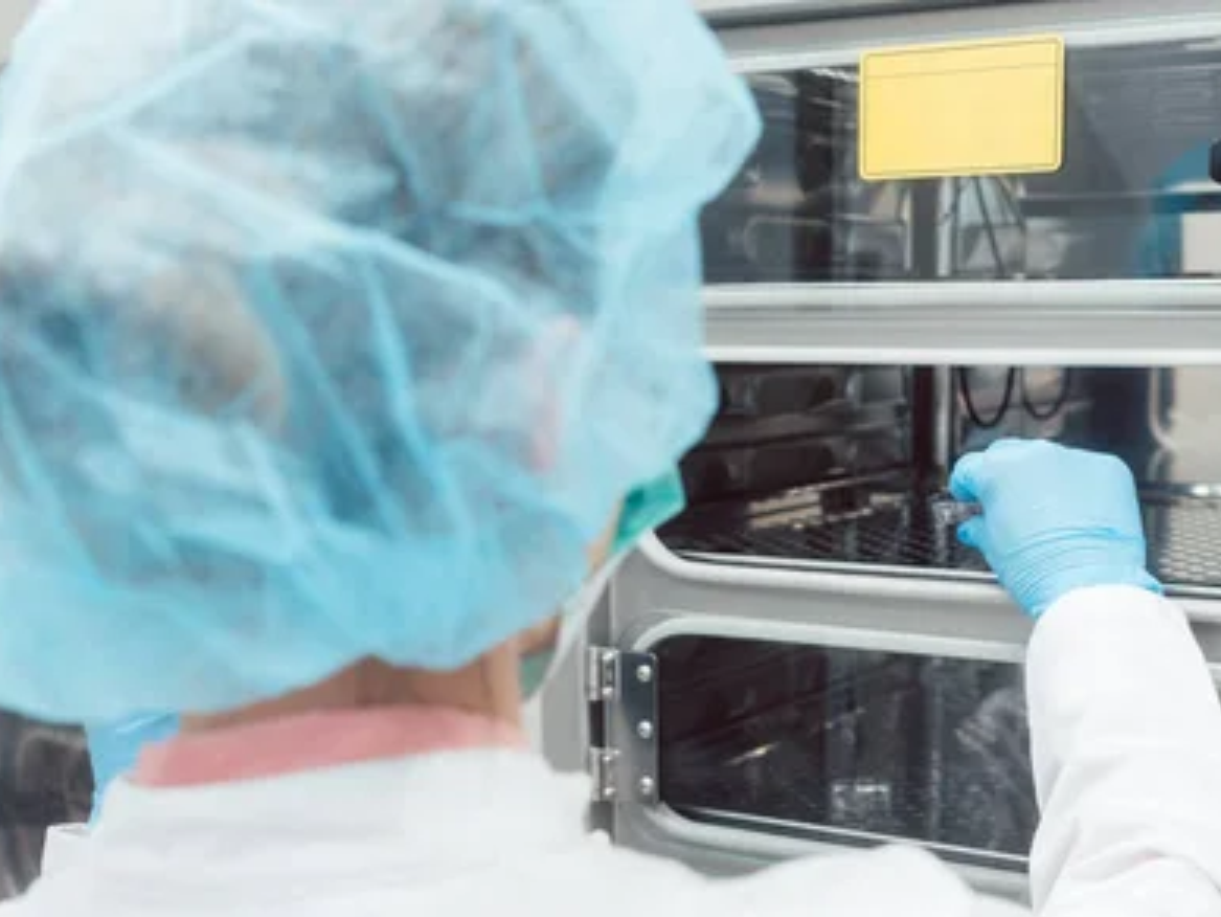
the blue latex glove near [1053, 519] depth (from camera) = 1174 millimeters
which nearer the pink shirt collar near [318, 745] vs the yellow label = The pink shirt collar
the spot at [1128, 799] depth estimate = 1024 millimeters
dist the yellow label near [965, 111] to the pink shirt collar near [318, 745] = 522 millimeters
